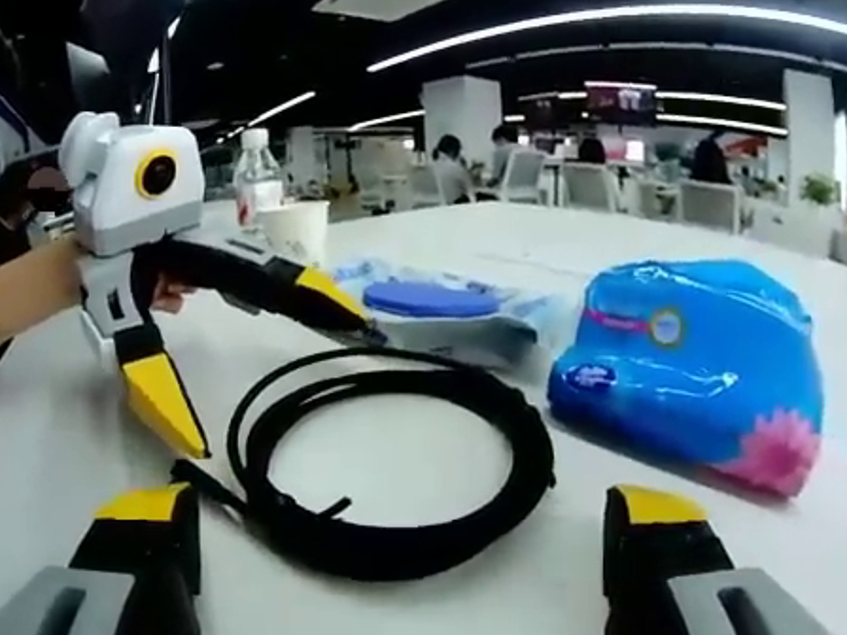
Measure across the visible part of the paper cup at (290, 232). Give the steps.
Physical span ≈ 6.2 cm
Opposite edges: (265, 232), (326, 232)
Span in the image = 326 − 265 = 61 px
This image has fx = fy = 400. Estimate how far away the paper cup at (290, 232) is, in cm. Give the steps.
Depth = focal length × physical span / span in the image = 400 × 6.2 / 61 = 40.7 cm
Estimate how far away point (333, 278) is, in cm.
35.5
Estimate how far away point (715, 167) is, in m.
1.83
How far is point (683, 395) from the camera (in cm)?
12.8
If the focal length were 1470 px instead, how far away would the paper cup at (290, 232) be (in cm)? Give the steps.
Depth = focal length × physical span / span in the image = 1470 × 6.2 / 61 = 149.4 cm
